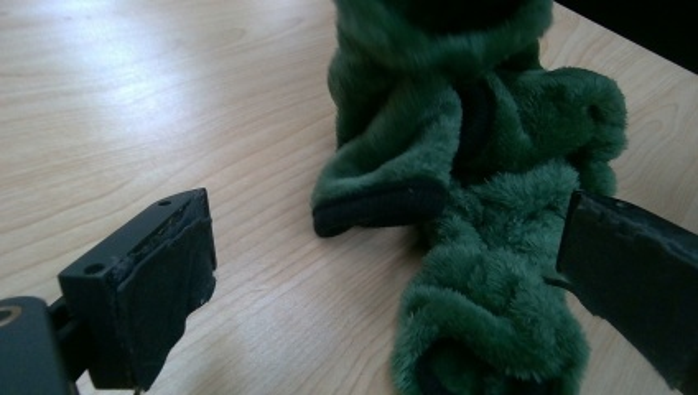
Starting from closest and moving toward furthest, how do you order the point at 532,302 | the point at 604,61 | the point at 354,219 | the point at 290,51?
the point at 532,302, the point at 354,219, the point at 290,51, the point at 604,61

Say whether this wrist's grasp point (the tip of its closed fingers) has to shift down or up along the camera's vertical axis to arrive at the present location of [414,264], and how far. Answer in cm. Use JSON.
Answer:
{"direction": "down", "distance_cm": 2.6}

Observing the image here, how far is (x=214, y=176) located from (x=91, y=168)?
0.049 m

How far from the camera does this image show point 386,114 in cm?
13.1

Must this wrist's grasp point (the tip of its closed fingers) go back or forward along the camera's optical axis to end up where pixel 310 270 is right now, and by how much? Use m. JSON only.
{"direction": "forward", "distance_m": 0.027}

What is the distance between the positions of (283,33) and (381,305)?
7.95 inches

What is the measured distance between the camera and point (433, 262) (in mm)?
136

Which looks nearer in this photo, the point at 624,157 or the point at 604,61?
the point at 624,157

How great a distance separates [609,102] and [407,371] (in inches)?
5.43

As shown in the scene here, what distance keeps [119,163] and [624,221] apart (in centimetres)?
17.6

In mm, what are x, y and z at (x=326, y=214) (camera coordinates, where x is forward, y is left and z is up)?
(139, 9, -7)

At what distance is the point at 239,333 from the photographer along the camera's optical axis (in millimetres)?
119

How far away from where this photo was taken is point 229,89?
0.199 meters

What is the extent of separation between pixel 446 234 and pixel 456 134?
40mm

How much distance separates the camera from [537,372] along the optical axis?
4.24 inches

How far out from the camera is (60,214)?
0.434ft

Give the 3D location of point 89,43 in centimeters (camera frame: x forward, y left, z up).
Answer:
(20.0, 14.6, 8.7)

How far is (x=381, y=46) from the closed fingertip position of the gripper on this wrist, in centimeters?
5.1

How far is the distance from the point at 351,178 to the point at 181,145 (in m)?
0.085

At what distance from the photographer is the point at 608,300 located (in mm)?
76

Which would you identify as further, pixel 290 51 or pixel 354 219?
pixel 290 51

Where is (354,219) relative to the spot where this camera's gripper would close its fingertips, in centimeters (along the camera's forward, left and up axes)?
(2.3, 0.8, -0.6)

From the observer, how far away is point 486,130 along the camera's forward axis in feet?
0.489

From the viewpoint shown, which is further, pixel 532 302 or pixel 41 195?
pixel 41 195

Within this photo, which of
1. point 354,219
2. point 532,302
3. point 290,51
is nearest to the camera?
point 532,302

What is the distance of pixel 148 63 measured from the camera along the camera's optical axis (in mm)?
199

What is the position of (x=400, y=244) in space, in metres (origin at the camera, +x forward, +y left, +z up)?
(0.156, -0.022, -0.020)
